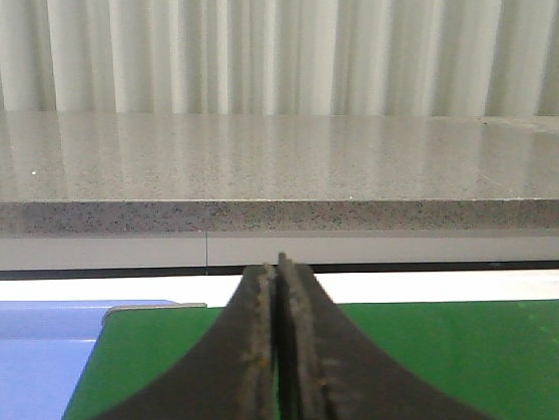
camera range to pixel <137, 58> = 40 inches
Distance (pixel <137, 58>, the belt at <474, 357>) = 36 inches
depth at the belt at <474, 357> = 14 inches
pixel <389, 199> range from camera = 23 inches
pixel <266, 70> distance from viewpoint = 40 inches
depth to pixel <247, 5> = 39 inches
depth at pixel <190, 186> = 24 inches
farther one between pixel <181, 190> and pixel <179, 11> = pixel <179, 11>
